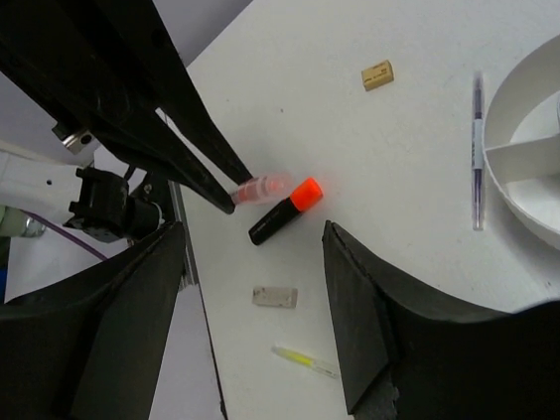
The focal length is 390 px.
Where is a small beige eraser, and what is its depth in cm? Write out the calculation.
Location: (379, 74)
Opposite edges: (363, 81), (391, 69)
Size in pixels = √((391 - 363)² + (81 - 69)²) = 30 px
Physical size ≈ 3.3 cm
Depth = focal length · physical size / size in pixels = 390 · 3.3 / 30 = 42.9 cm
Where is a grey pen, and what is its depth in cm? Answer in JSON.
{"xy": [479, 91], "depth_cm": 36.7}
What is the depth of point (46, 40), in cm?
13.8
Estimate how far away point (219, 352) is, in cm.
46.0
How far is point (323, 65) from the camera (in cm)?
50.7
